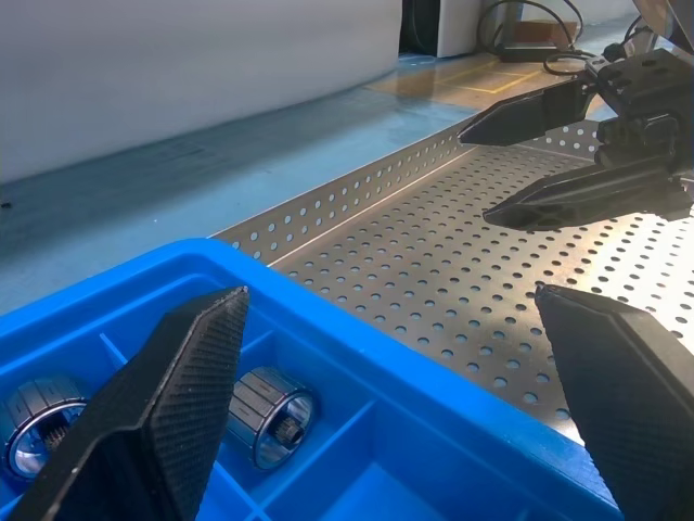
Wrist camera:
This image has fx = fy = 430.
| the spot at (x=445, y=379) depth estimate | 13.8 cm. |
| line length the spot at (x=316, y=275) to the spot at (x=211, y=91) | 36.7 cm. |
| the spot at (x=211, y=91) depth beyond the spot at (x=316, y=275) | 24.6 cm. |
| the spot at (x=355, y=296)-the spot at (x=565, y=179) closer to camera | The spot at (x=565, y=179). |
